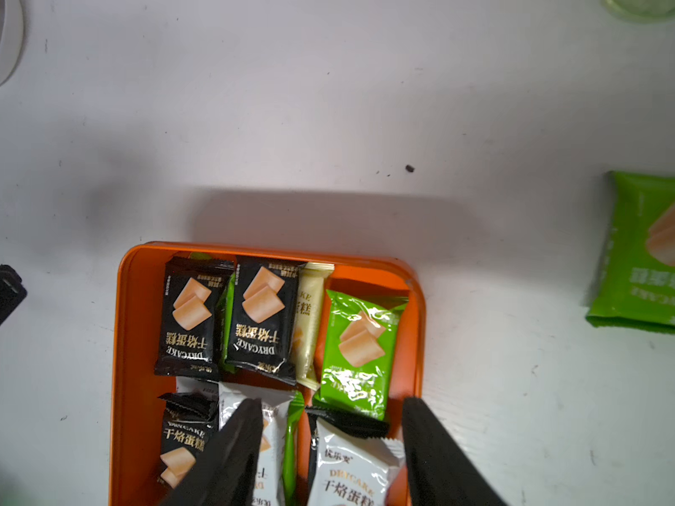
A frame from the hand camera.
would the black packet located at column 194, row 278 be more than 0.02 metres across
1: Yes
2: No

1

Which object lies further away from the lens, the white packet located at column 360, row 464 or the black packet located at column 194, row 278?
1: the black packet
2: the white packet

1

